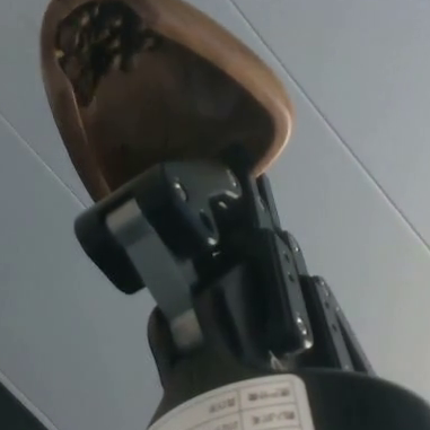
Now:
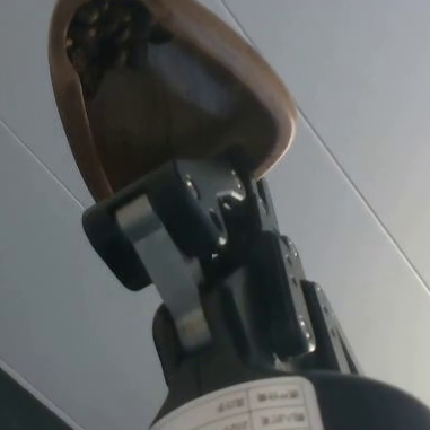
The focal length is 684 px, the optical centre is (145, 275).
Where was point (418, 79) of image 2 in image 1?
out of view
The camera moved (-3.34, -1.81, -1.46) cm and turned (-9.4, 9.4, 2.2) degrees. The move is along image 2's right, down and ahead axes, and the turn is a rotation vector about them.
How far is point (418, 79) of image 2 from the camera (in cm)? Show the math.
Match in image 1: out of view, so can't triangulate
Depth: about 82.1 cm
